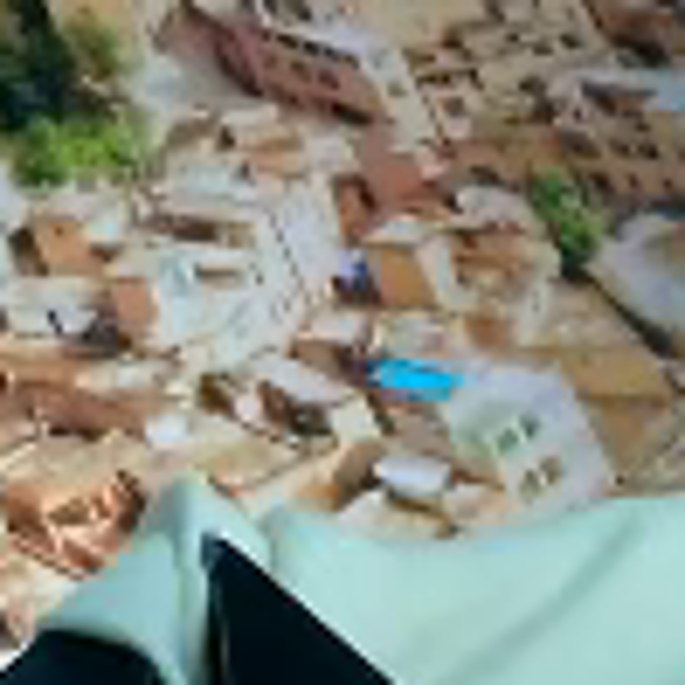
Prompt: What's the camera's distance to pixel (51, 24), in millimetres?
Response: 764 mm

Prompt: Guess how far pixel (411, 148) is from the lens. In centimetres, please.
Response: 80.5 cm

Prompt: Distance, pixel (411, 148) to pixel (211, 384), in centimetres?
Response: 17.7 cm

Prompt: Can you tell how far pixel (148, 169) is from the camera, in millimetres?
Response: 742 mm

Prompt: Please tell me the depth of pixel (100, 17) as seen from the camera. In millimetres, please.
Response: 777 mm

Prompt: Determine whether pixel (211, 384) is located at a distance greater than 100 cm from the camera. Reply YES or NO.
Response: NO

